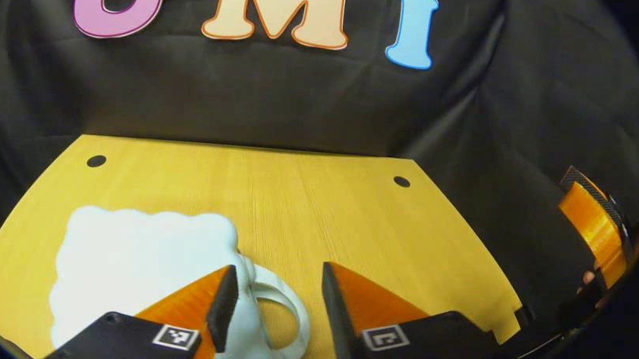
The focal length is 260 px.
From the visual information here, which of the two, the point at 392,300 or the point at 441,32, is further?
the point at 441,32

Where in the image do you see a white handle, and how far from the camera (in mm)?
[285,315], 326 mm

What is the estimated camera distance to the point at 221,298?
9.9cm

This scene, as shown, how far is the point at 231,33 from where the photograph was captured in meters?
0.43

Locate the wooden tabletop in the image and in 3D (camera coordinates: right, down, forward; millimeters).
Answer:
(332, 204), at (31, 66, 574)

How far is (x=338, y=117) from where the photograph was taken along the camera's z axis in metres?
0.67

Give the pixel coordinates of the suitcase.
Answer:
(135, 268)

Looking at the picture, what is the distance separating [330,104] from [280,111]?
0.14 meters

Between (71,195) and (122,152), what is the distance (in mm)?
210

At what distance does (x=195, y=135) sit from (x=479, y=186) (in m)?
0.94

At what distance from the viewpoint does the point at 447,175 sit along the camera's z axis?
89.3cm

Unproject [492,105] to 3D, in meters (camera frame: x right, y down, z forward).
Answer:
(0.618, -0.271, 0.693)

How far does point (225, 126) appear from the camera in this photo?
61.4 cm

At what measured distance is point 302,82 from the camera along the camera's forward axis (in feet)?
1.88

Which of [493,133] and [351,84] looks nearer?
[351,84]

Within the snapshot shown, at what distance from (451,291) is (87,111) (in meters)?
1.04

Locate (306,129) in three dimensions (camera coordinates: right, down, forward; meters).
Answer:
(-0.035, -0.156, 0.677)

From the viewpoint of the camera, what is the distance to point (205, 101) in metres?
0.55

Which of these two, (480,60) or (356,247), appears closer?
(356,247)

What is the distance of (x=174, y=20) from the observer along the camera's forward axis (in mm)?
370
